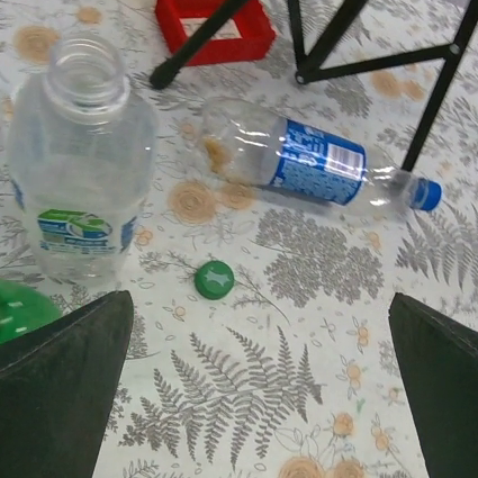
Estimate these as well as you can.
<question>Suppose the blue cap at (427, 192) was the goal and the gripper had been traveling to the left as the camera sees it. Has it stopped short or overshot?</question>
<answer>Overshot</answer>
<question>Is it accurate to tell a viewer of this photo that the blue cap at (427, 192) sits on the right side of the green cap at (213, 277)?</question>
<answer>Yes</answer>
